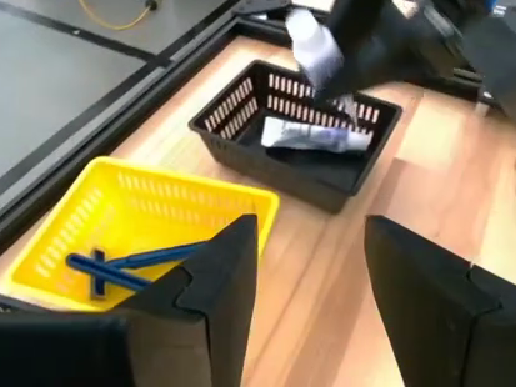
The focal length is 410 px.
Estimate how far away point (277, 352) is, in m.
0.272
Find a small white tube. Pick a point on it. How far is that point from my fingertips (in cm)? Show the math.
Where the fingertips would meet: pixel (314, 237), depth ~ 11.0 cm
Small white tube: pixel (286, 135), depth ~ 37.6 cm
Ahead = object depth - fingertip depth = 37.6 - 11.0 = 26.6 cm
Right of the fingertips ~ -0.1 cm
Down from the fingertips ~ -4.8 cm
Distance = sqrt(ahead**2 + right**2 + down**2) = sqrt(26.6**2 + (-0.1)**2 + (-4.8)**2) = 27.0 cm
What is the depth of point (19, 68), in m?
1.982
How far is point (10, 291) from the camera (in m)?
0.247
